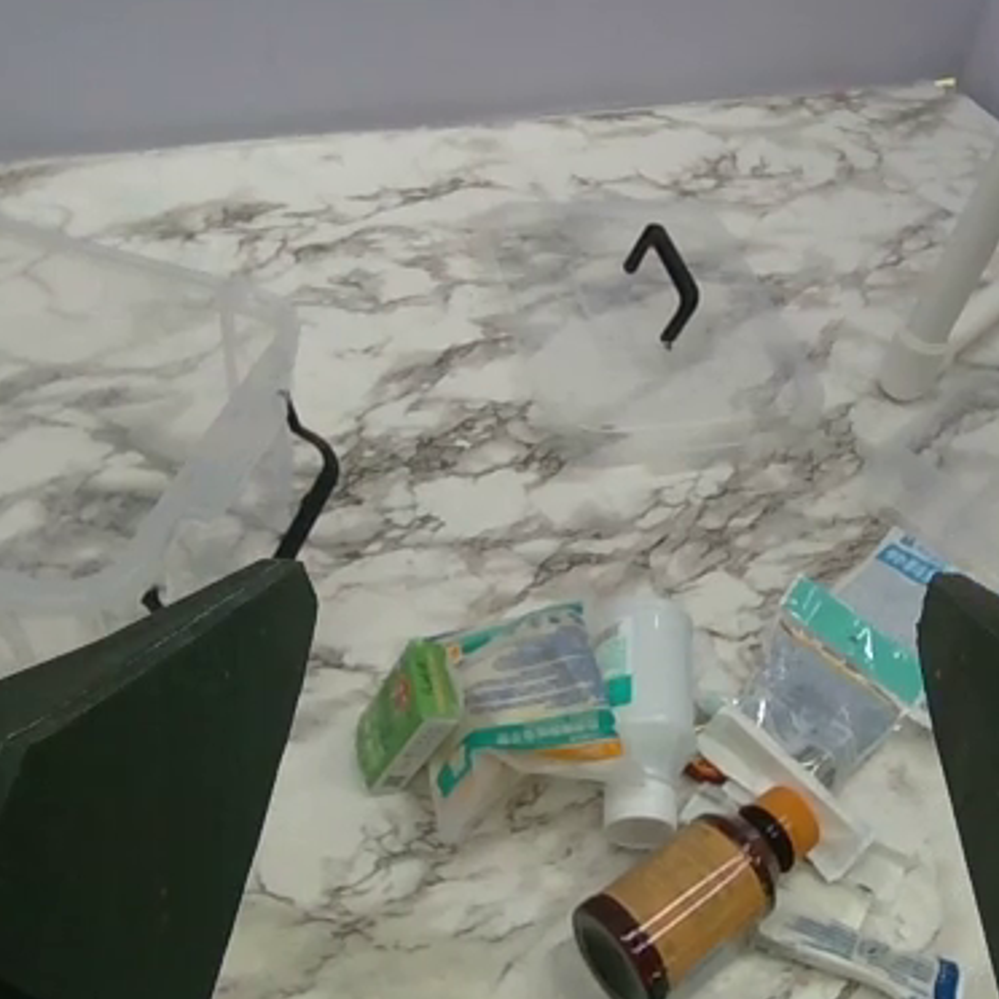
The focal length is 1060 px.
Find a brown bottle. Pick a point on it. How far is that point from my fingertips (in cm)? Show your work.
Where the fingertips would meet: at (603, 599), depth ≈ 14.9 cm
Brown bottle: at (683, 898), depth ≈ 37.2 cm
Ahead = object depth − fingertip depth = 37.2 − 14.9 = 22.3 cm
Right of the fingertips ≈ 1.9 cm
Down from the fingertips ≈ 13.4 cm
Total distance = √(ahead² + right² + down²) = √(22.3² + 1.9² + 13.4²) = 26.1 cm
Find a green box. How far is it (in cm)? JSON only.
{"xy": [414, 710], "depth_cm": 38.9}
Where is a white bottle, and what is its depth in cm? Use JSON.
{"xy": [648, 710], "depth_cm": 42.2}
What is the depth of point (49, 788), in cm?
8.5
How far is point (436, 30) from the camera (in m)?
0.74
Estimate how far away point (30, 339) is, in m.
0.55
